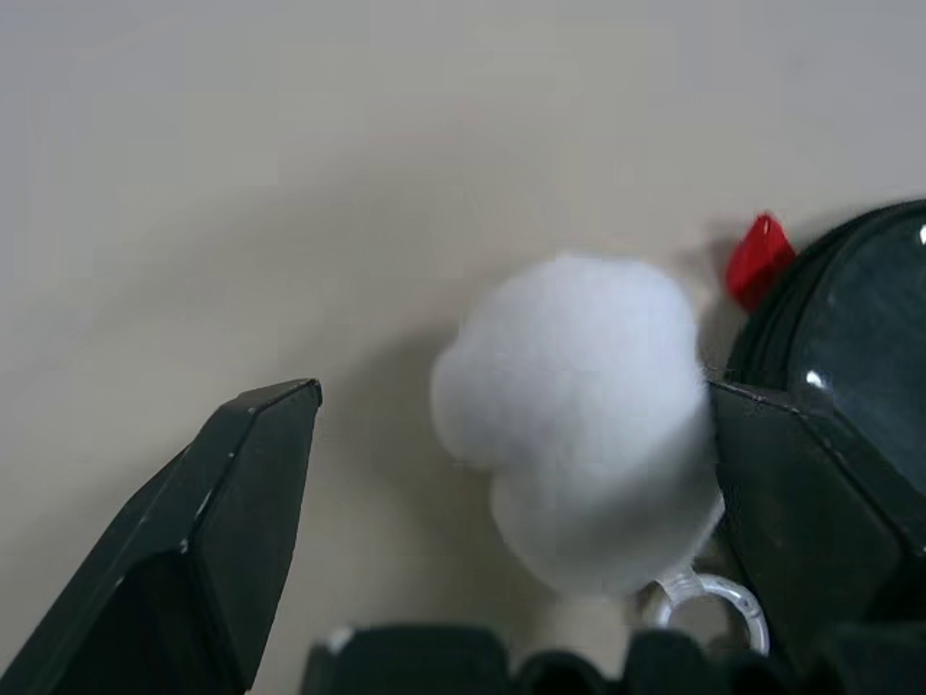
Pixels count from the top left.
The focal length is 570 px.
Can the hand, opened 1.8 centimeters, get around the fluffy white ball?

No

